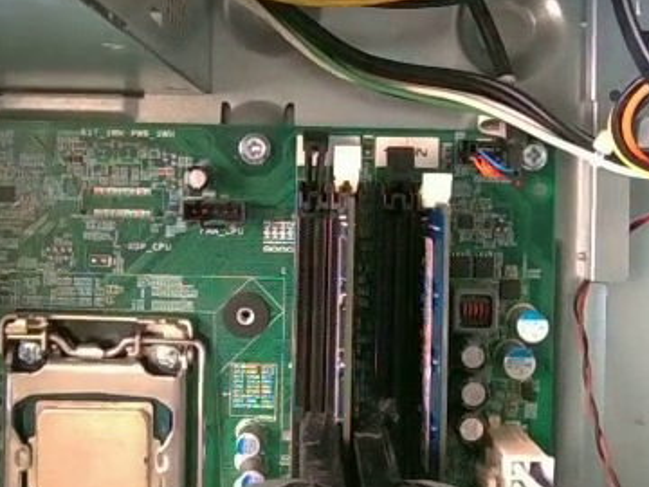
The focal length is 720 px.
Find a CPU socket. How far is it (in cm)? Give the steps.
Position in the image: (105, 412)
Opposite edges: (6, 440), (205, 435)
Span in the image = √((205 - 6)² + (440 - 435)²) = 199 px
Real span ≈ 5.0 cm
Distance from the camera = focal length · real span / span in the image = 720 · 5.0 / 199 = 18.1 cm
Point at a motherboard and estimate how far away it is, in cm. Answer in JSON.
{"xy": [8, 332], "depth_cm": 18.3}
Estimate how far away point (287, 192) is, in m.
0.186
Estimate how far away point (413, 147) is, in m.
0.172
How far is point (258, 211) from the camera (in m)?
0.187
